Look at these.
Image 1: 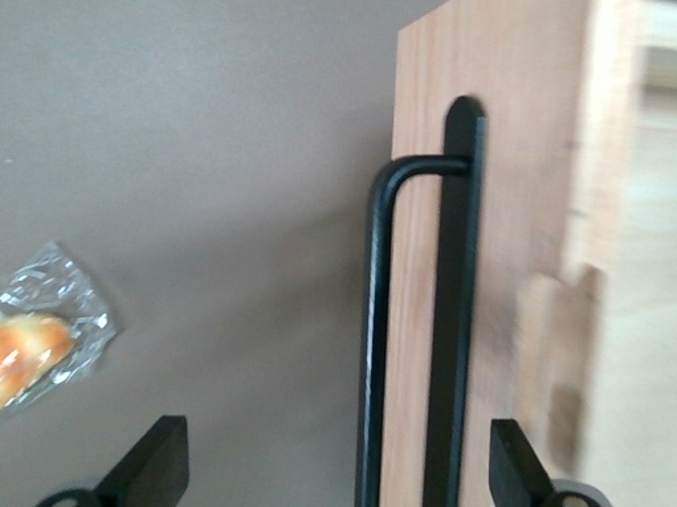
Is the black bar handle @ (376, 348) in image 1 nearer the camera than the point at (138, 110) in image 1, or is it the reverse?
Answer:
The black bar handle @ (376, 348) in image 1.
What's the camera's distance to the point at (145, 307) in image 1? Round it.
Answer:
40 centimetres.
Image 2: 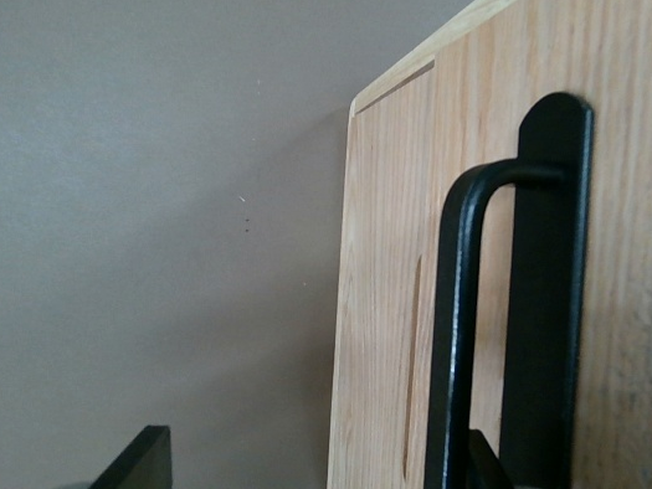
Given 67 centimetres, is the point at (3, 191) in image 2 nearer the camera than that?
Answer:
Yes.
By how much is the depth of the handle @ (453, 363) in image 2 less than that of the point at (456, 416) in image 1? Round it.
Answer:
6 centimetres.
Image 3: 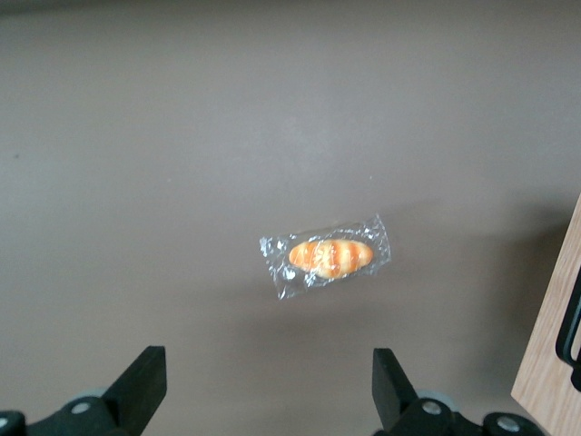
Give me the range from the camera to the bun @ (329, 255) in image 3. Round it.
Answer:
56 centimetres.
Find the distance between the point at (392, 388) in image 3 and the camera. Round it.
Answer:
12 centimetres.
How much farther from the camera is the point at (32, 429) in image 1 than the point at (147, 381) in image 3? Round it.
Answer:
27 centimetres.
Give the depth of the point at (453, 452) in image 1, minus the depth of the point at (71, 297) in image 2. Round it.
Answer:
-14 centimetres.
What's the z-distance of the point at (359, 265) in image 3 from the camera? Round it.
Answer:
57 centimetres.
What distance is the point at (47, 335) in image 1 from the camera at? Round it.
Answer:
37 centimetres.
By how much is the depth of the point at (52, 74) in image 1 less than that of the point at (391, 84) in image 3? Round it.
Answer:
21 centimetres.
